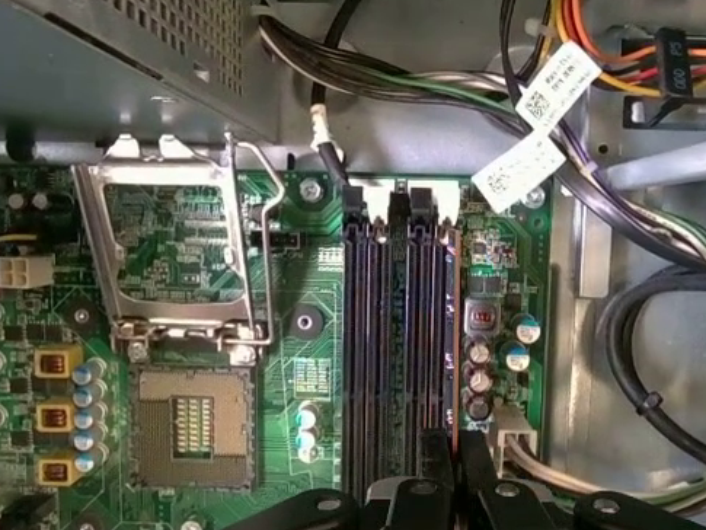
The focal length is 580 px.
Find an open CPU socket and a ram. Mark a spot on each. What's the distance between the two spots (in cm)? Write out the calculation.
Open CPU socket: pixel (189, 425), depth ≈ 19.3 cm
Ram: pixel (457, 350), depth ≈ 18.1 cm
Gap across the image ≈ 9.3 cm
Depth gap = 19.3 − 18.1 = 1.2 cm
Distance = √(gap across the image² + depth gap²) = √(9.3² + 1.2²) = 9.4 cm
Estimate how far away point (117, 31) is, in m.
0.088
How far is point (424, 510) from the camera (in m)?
0.108
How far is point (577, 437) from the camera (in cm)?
20.3
